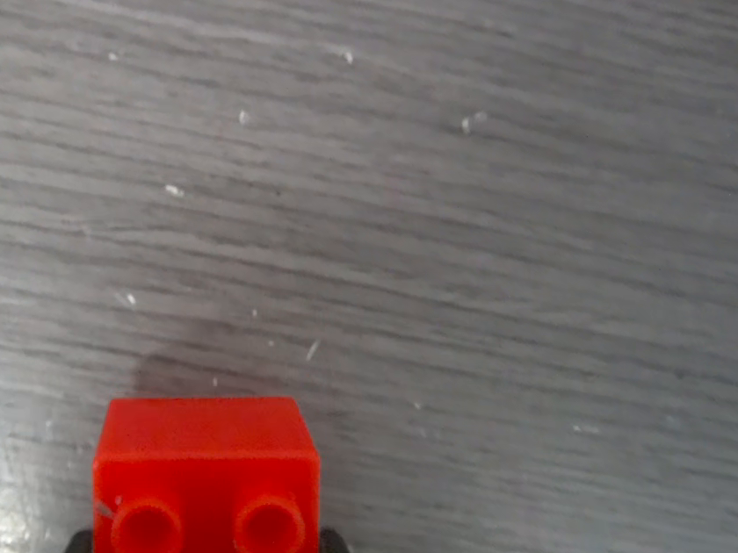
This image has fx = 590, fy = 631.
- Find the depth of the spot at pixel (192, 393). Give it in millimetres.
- 102 mm.
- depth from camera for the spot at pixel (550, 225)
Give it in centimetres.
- 11.7 cm.
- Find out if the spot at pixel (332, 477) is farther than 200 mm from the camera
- No.
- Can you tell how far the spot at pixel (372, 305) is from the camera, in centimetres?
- 10.9 cm.
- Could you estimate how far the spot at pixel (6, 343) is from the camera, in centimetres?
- 9.1 cm.
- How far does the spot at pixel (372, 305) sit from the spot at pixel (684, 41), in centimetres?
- 7.0 cm.
